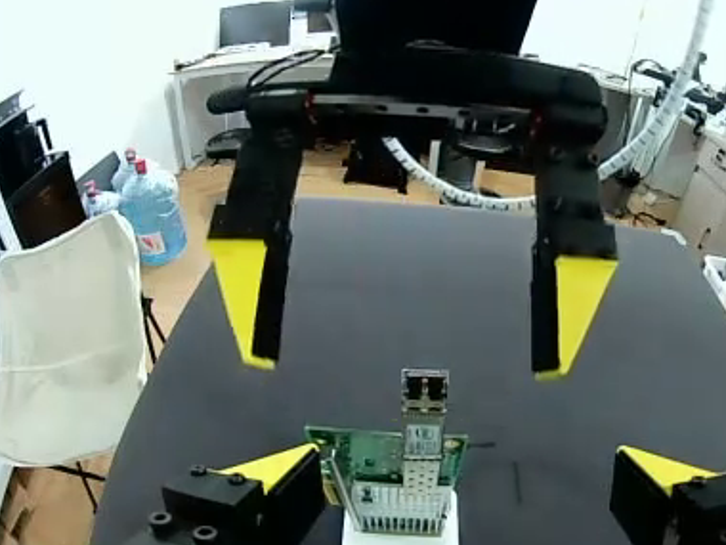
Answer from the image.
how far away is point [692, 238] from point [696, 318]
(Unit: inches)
65.4 inches
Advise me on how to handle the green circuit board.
Hold it gently by its edges and avoid touching the electronic components or contacts.
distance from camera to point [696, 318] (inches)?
14.6 inches
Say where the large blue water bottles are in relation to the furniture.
They are on the floor behind the pale chair, to the left of the table.
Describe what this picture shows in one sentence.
Black robot grippers with yellow fingertips are over a dark grey table that holds a green circuit board with a metal module, in a room with a pale chair, water bottles and desks.
